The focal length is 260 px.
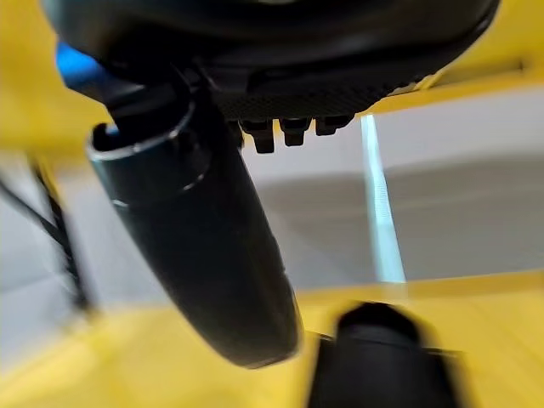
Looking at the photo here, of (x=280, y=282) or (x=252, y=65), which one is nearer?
(x=252, y=65)

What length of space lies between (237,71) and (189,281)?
49 mm

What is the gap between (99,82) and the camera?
0.155 ft

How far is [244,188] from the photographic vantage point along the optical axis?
0.198 ft

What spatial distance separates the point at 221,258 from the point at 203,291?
0.039ft

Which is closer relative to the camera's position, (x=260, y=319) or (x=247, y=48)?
(x=247, y=48)

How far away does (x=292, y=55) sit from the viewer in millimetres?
45

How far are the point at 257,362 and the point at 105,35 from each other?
0.315ft

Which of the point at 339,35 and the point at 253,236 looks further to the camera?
the point at 253,236

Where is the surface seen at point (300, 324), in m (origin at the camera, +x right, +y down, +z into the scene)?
(0.011, 0.043, 0.097)

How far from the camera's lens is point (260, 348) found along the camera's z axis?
0.083 meters

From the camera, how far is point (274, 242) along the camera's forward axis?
0.077 m

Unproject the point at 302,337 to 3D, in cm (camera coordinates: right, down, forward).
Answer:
(1.1, 4.8, 9.6)

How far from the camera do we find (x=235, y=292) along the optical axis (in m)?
0.068

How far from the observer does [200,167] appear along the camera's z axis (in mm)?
50

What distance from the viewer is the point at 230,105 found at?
2.39 inches

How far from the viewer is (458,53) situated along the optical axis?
47mm

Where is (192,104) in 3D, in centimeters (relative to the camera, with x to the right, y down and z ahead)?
(-1.5, -2.0, 4.8)

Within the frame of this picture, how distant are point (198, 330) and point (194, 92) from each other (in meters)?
0.065

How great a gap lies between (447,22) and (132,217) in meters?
0.067

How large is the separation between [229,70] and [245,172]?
0.022 m
